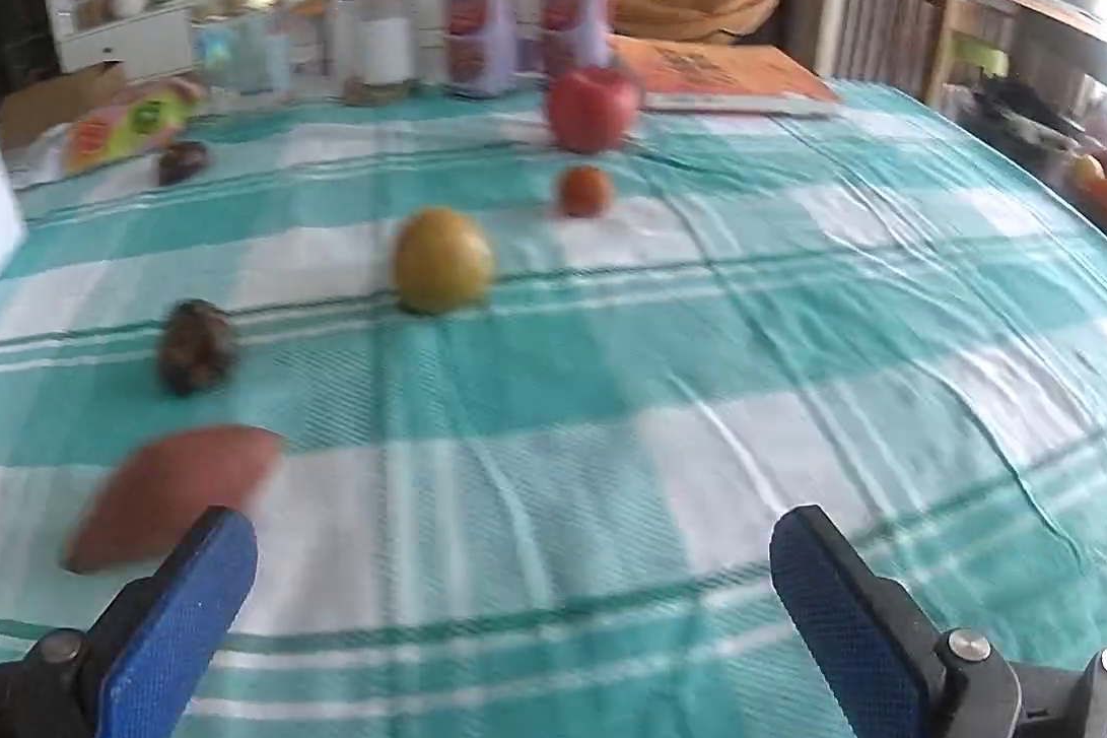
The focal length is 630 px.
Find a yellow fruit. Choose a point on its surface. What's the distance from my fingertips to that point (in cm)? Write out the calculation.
Where the fingertips would meet: pixel (516, 505), depth ≈ 12.9 cm
Yellow fruit: pixel (441, 258), depth ≈ 27.0 cm
Forward = object depth − fingertip depth = 27.0 − 12.9 = 14.1 cm
Right of the fingertips ≈ -3.1 cm
Down from the fingertips ≈ -6.9 cm
Straight-line distance = √(forward² + right² + down²) = √(14.1² + (-3.1)² + (-6.9)²) = 16.0 cm
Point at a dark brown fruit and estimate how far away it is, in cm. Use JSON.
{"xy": [196, 345], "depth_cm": 24.1}
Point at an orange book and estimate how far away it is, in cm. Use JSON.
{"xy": [722, 76], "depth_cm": 52.4}
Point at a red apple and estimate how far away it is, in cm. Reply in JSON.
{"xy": [592, 107], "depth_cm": 40.5}
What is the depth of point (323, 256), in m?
0.33
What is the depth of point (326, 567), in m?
0.19
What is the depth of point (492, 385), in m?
0.26
